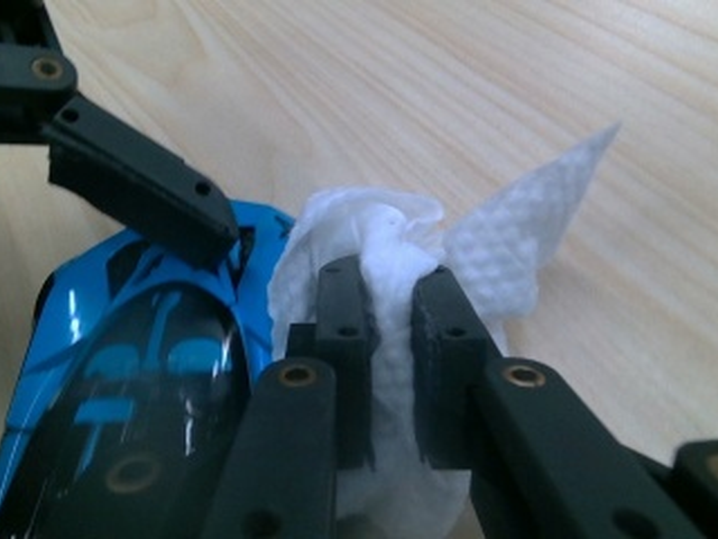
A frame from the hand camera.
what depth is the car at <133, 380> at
~9.5 centimetres.

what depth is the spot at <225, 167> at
~15.8 centimetres.

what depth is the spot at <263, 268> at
~10.8 centimetres.

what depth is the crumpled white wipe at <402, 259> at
~8.6 centimetres.

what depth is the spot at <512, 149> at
~14.1 centimetres.

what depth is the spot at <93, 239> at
~15.3 centimetres.

